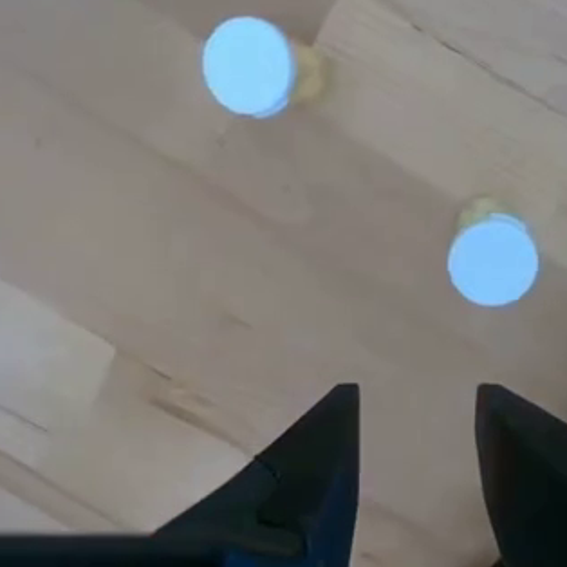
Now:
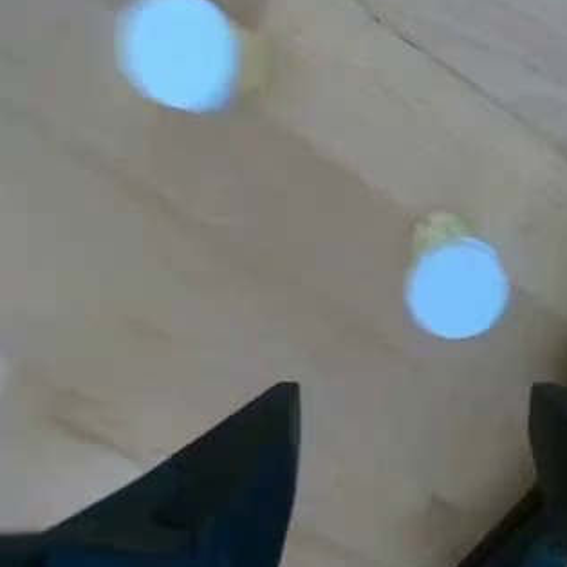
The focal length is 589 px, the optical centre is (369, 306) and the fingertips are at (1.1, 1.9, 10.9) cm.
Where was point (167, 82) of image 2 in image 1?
[237, 95]
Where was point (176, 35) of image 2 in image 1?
[245, 54]
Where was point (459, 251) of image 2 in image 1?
[491, 226]
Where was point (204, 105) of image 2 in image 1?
[270, 110]
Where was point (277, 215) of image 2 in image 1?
[336, 208]
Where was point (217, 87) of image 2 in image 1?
[280, 95]
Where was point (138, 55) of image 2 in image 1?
[216, 73]
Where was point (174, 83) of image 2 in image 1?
[244, 97]
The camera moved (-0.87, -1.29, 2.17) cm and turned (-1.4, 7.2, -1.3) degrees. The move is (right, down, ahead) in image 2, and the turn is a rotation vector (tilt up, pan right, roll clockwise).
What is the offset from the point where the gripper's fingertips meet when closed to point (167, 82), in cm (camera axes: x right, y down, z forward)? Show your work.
Same point in image 1: (237, 95)
Lens distortion: small
With the camera's turn undone = (237, 95) rotated by (1.4, -7.2, 1.3) degrees = (160, 66)
Disparity in y = 66 − 82 = -16 px
Pixels from centre = 66 − 306 = -240 px
Depth = (focal length × move down − pixels from centre × move ahead) / disparity = (589 × (-1.29) − (-240) × 2.17) / (-16) = (-759.81 − (-520.8)) / (-16) = -239.01 / (-16) = 14.9 cm
Right of the camera = (x − centre x) × depth / focal length = (167 − 369) × 14.9 / 589 = -5.1 cm
Down from the camera = (y − centre y) × depth / focal length = (82 − 306) × 14.9 / 589 = -5.7 cm
Offset = (right, down, depth) − fingertips = (-5.1, -5.7, 14.9) − (1.1, 1.9, 10.9) = (-6.2, -7.6, 4.0) cm
Would the fingertips close on that exact spot? no
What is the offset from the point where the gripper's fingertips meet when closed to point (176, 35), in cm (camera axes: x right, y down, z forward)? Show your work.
Same point in image 1: (245, 54)
Lens distortion: small
With the camera's turn undone = (245, 54) rotated by (1.4, -7.2, 1.3) degrees = (170, 24)
Disparity in y = 24 − 35 = -11 px
Pixels from centre = 24 − 306 = -282 px
Depth = (focal length × move down − pixels from centre × move ahead) / disparity = (589 × (-1.29) − (-282) × 2.17) / (-11) = (-759.81 − (-611.94)) / (-11) = -147.87 / (-11) = 13.4 cm
Right of the camera = (x − centre x) × depth / focal length = (176 − 369) × 13.4 / 589 = -4.4 cm
Down from the camera = (y − centre y) × depth / focal length = (35 − 306) × 13.4 / 589 = -6.2 cm
Offset = (right, down, depth) − fingertips = (-4.4, -6.2, 13.4) − (1.1, 1.9, 10.9) = (-5.5, -8.1, 2.5) cm
Would the fingertips close on that exact spot? no
